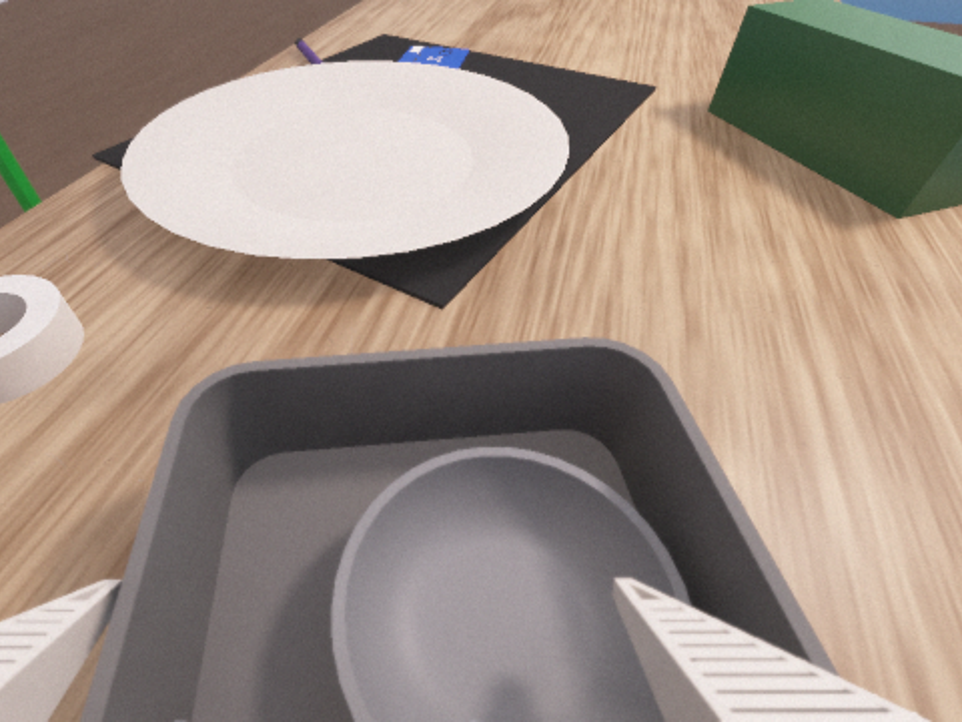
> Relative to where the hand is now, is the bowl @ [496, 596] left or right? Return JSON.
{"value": "right"}
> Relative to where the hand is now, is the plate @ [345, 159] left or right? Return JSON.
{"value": "left"}
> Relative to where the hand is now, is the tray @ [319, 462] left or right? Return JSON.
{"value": "left"}
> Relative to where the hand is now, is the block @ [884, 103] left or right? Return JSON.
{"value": "right"}
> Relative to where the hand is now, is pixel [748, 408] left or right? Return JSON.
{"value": "right"}
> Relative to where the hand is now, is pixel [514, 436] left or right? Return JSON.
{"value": "right"}
